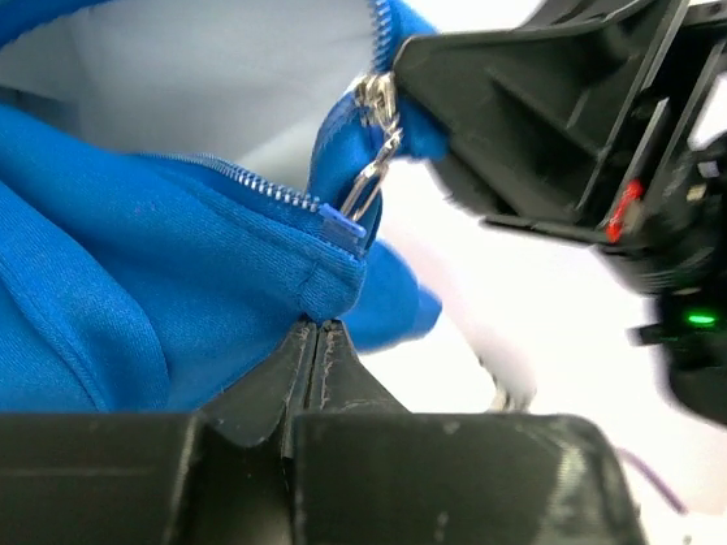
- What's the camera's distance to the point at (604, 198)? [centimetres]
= 17.0
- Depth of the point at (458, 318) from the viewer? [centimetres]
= 72.3
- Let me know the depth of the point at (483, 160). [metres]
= 0.158
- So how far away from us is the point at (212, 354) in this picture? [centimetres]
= 15.6
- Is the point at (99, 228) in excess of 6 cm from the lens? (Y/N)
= Y
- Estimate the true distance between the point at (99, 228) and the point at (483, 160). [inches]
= 4.8
